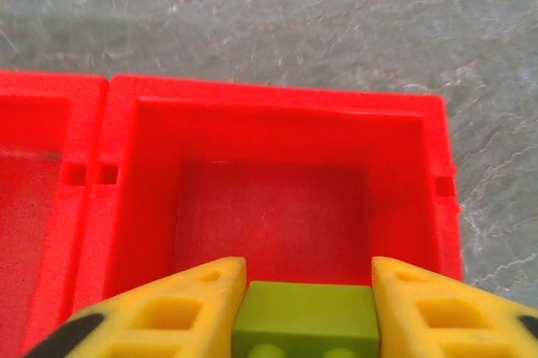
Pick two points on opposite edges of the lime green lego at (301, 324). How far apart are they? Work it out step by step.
Physical span: about 2.9 cm
Edge pixels: (234, 324), (376, 324)
Span in the image = 376 - 234 = 142 px
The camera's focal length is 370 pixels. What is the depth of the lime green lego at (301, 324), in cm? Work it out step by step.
Distance = focal length * physical span / span in the image = 370 * 2.9 / 142 = 7.6 cm
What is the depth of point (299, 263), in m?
0.188
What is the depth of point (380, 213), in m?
0.180
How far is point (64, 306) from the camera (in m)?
0.104
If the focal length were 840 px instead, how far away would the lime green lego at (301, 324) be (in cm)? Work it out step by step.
Distance = focal length * physical span / span in the image = 840 * 2.9 / 142 = 17.2 cm
